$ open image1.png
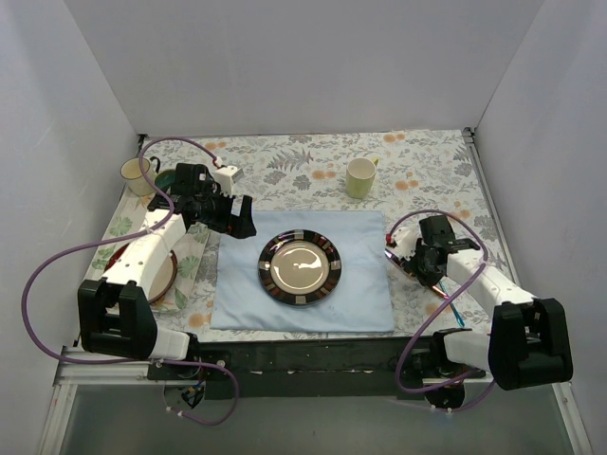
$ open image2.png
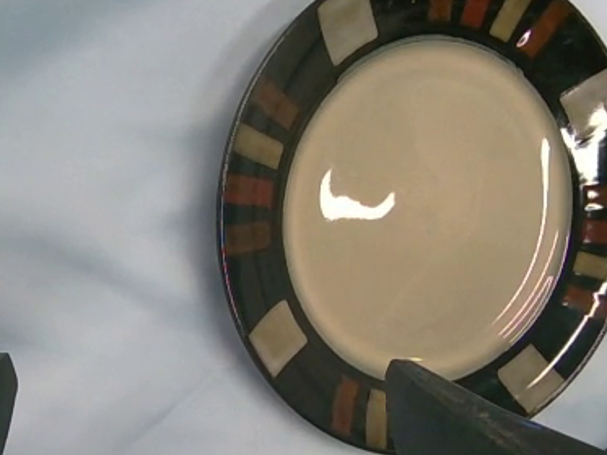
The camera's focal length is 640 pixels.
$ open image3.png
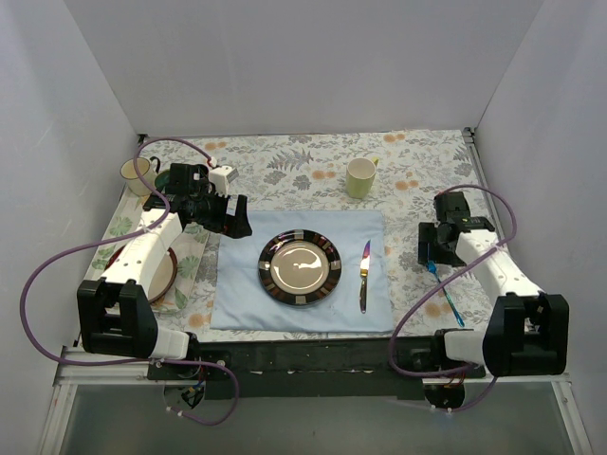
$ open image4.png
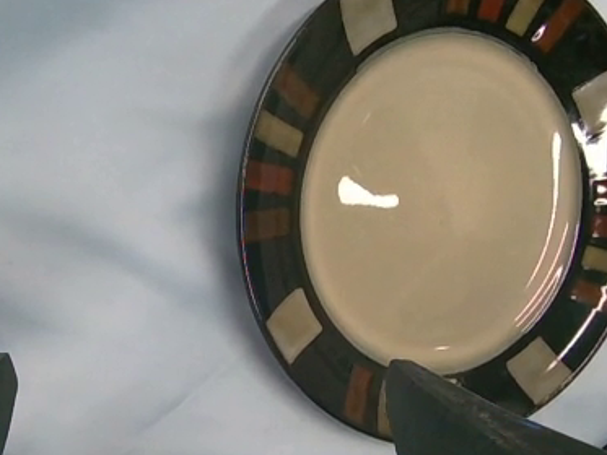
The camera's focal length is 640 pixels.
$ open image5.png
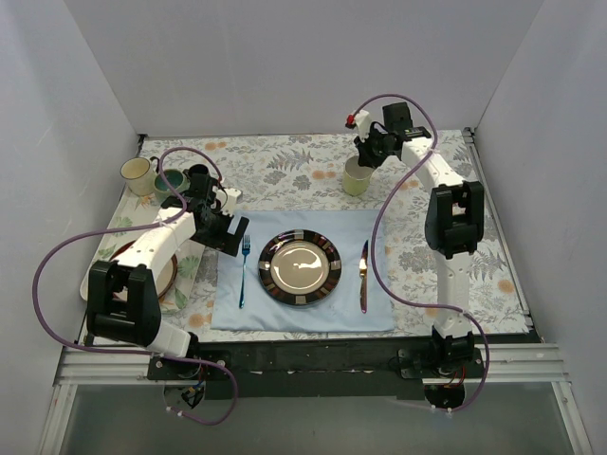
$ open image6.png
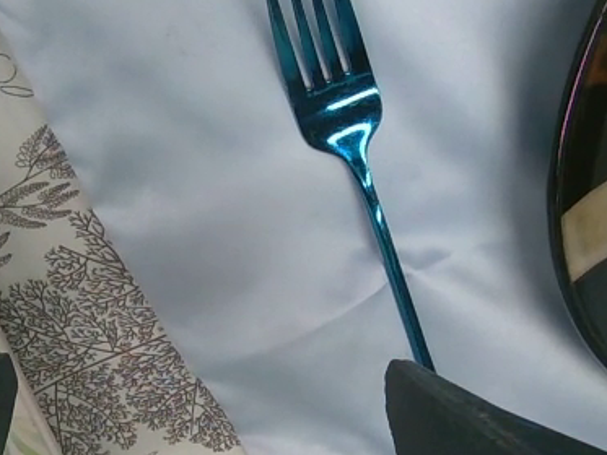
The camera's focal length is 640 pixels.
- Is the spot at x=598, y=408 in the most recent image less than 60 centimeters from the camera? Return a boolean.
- true
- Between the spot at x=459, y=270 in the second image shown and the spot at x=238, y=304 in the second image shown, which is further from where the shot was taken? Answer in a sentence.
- When the spot at x=238, y=304 in the second image shown and the spot at x=459, y=270 in the second image shown are compared by camera distance, the farther is the spot at x=459, y=270 in the second image shown.
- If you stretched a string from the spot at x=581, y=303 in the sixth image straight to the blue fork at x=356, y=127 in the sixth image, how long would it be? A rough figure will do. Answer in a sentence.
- distance from the spot at x=581, y=303 in the sixth image to the blue fork at x=356, y=127 in the sixth image is roughly 8 centimeters
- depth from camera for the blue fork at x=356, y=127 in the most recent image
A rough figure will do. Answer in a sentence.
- The blue fork at x=356, y=127 in the most recent image lies at roughly 19 centimeters from the camera.
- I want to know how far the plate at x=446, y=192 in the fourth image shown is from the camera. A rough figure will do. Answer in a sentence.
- Seen from the camera, the plate at x=446, y=192 in the fourth image shown lies at a depth of 32 centimeters.
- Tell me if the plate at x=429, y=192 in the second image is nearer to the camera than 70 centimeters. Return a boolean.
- true
